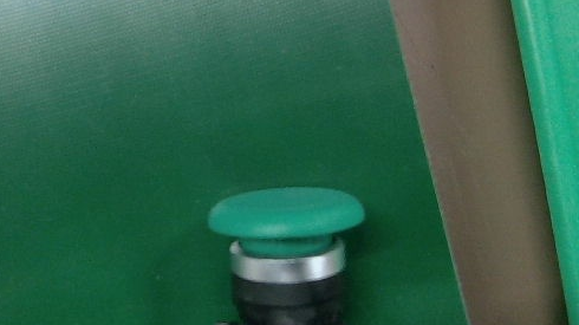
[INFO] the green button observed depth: 5 in
